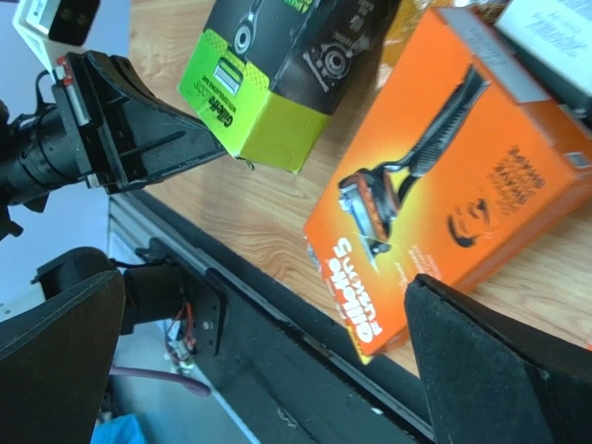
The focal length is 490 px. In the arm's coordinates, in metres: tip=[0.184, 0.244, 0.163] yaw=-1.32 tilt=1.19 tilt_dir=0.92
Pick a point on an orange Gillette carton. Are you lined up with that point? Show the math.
Orange Gillette carton: pixel (471, 163)
Where the gripper would land if lowered vertically: (480, 254)
Error right in the picture ≈ -0.002 m
Error up in the picture ≈ 0.040 m
Picture right, in the arm's axes = (cos(yaw), sin(yaw)) = (cos(-1.32), sin(-1.32)) = (0.248, -0.969)
Picture up, in the arm's axes = (-sin(yaw), cos(yaw)) = (0.969, 0.248)
Move = error right × picture right + error up × picture up = -0.002 × (0.248, -0.969) + 0.040 × (0.969, 0.248) = (0.038, 0.012) m
Goal = tip + move = (0.184, 0.244) + (0.038, 0.012) = (0.222, 0.256) m
Distance to move = √(0.038² + 0.012²) = 0.040 m
Lined up (within 0.02 m)? 0.040 ≥ 0.02, so no
